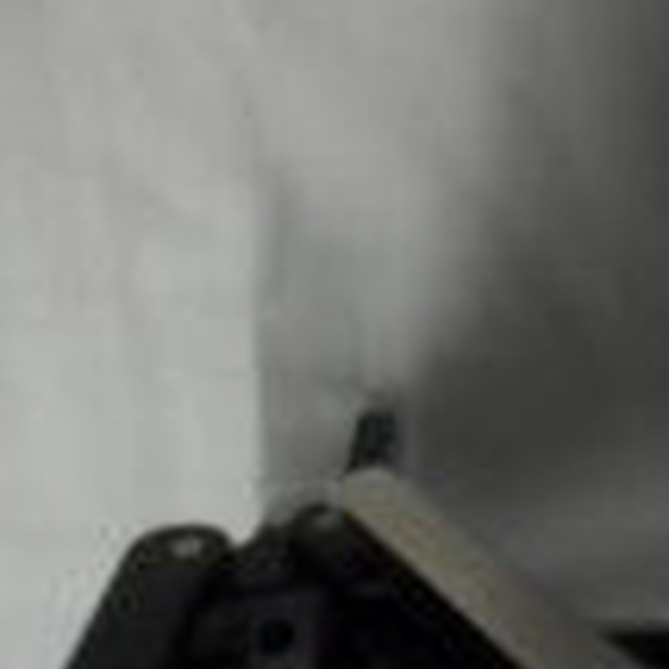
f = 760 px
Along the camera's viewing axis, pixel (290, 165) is 15.1 centimeters out.
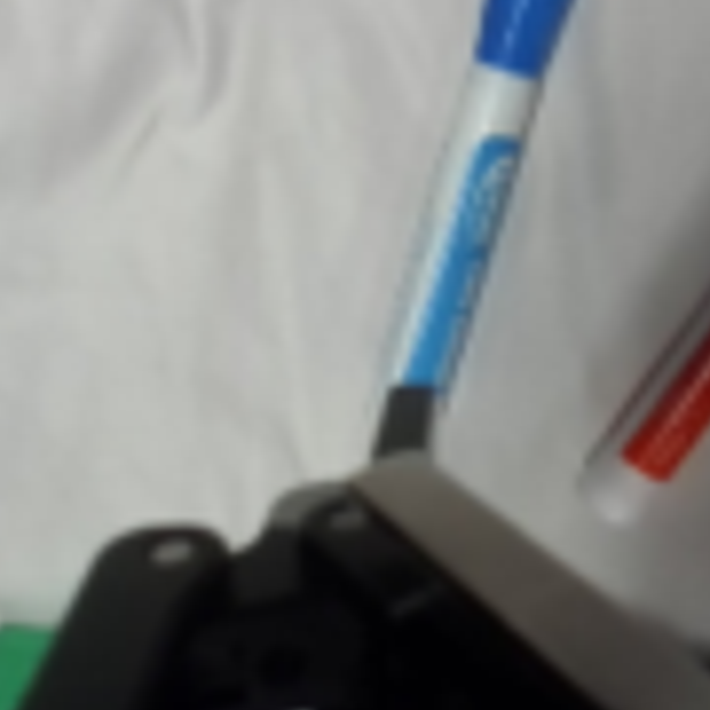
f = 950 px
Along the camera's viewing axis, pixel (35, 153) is 27.3 centimeters out.
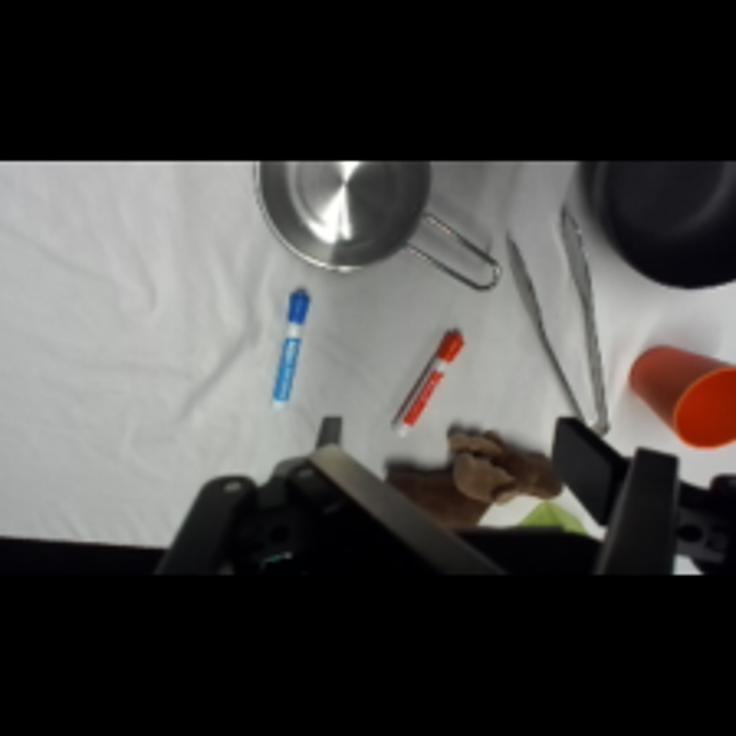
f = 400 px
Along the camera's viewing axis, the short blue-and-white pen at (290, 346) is 38.7 centimeters out.
